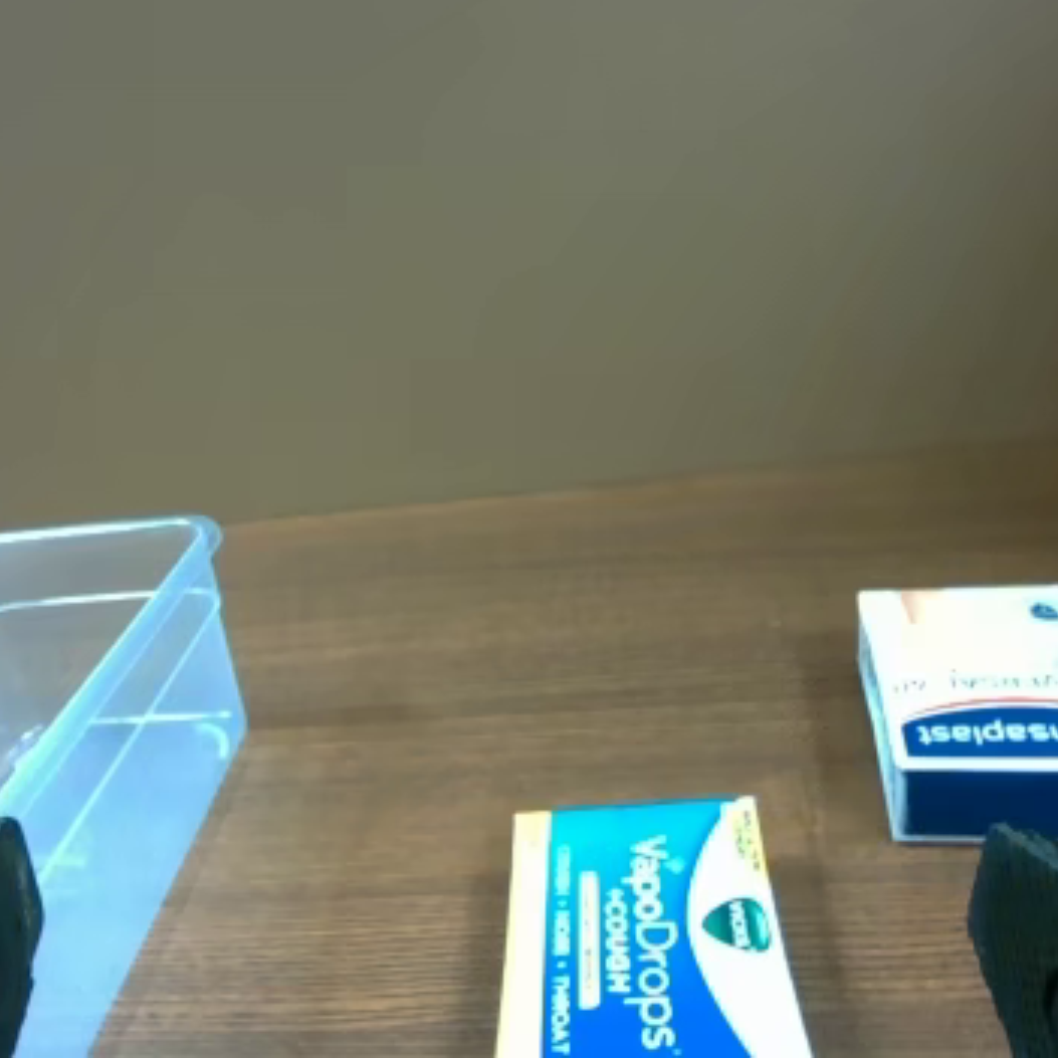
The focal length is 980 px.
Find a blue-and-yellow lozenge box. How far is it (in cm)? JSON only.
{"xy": [643, 923], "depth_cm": 27.9}
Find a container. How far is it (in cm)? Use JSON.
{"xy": [19, 694], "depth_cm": 44.1}
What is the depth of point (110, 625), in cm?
42.9
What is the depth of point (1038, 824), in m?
0.32
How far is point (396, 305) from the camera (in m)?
0.58
